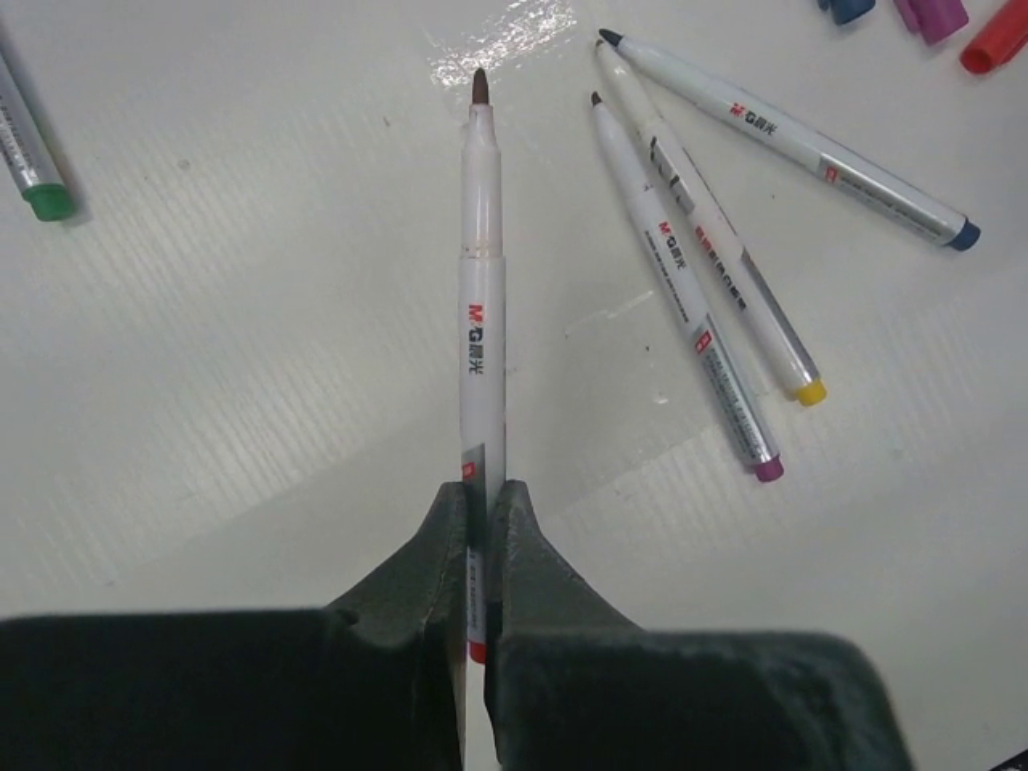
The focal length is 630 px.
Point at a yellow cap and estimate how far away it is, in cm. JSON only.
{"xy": [811, 394], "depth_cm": 19.6}
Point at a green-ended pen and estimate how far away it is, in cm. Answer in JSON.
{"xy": [26, 156], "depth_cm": 17.1}
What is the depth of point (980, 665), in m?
0.222
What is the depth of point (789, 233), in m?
0.198
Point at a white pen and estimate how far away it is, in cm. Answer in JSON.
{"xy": [736, 108], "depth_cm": 18.6}
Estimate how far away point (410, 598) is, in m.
0.084
